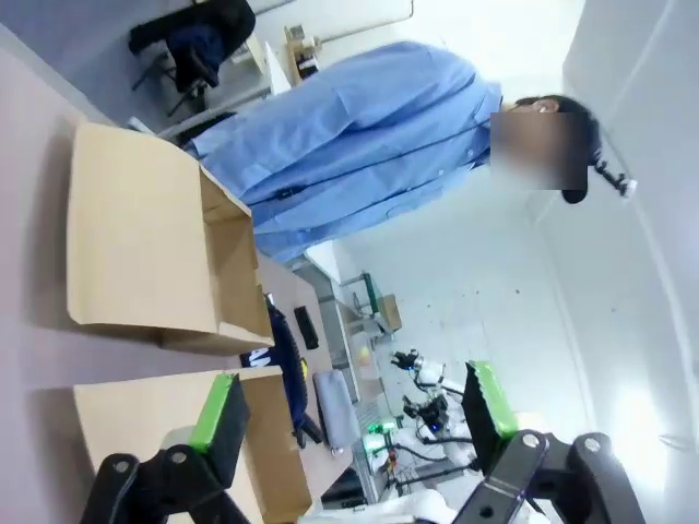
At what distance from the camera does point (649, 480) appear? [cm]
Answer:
The camera is 209.7 cm from point (649, 480).
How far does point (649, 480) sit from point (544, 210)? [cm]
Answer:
264.3 cm
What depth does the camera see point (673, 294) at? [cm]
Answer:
Roughly 181.8 cm.
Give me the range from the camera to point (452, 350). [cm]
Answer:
344.4 cm.
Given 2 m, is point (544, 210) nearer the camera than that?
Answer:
no
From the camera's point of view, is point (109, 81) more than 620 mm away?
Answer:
yes
